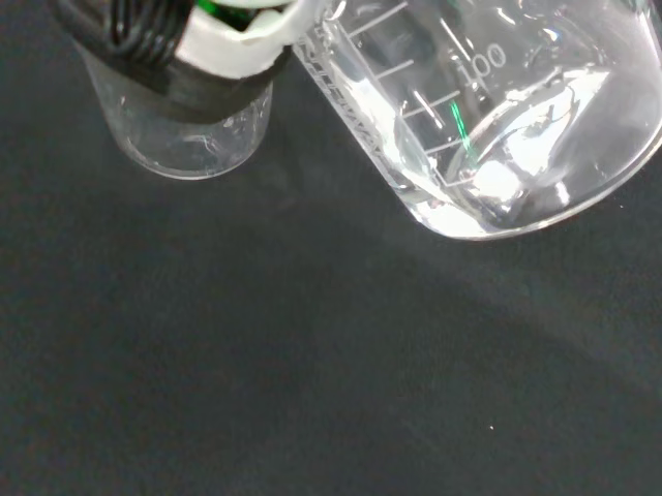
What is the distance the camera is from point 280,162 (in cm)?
26.2

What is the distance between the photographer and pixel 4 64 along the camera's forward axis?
0.256m

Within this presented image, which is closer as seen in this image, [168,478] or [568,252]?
[168,478]

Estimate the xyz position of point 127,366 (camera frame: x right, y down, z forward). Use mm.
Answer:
(-73, 42, 226)

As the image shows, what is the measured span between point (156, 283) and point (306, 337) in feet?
0.196

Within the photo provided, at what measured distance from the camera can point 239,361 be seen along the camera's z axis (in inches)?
9.17

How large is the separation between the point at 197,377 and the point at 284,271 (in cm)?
5.2

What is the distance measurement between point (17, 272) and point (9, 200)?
0.093 feet

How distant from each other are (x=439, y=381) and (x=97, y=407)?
0.406 ft

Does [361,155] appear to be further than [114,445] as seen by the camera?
Yes

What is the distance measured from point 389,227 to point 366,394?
6.8 centimetres

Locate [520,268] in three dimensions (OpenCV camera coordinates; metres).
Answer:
(0.077, 0.008, 0.263)

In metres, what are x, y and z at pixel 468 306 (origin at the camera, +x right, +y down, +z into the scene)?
(0.054, 0.023, 0.254)

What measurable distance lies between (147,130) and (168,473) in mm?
123

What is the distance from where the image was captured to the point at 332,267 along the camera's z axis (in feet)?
0.822

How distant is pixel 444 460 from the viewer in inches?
9.18

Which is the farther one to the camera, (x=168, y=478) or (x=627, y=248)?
(x=627, y=248)

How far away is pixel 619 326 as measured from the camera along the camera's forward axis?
26.2 cm

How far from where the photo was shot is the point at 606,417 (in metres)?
0.248

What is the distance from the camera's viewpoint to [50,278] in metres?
0.232

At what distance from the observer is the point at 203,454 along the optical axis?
221mm
